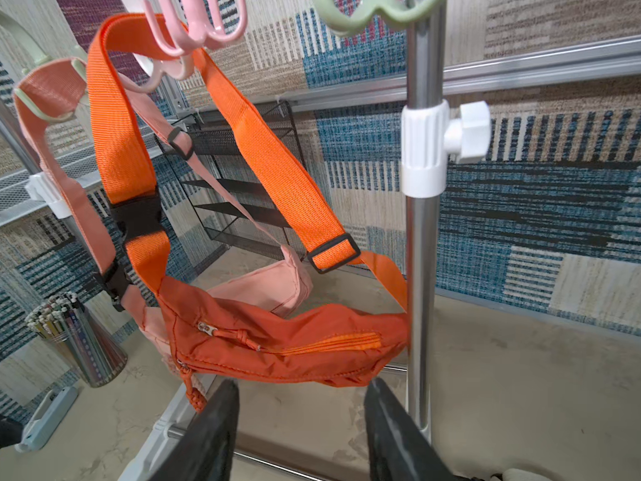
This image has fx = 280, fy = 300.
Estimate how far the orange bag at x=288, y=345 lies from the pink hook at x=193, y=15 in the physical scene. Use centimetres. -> Approx. 29.5 centimetres.
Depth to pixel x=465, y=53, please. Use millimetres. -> Approx. 400 millimetres.
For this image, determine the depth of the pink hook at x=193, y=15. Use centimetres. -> Approx. 16.7 centimetres.
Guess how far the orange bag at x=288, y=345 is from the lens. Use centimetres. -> Approx. 32.7 centimetres.
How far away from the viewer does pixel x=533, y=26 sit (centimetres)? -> Approx. 35.4 centimetres.
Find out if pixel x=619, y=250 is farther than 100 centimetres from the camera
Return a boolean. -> False
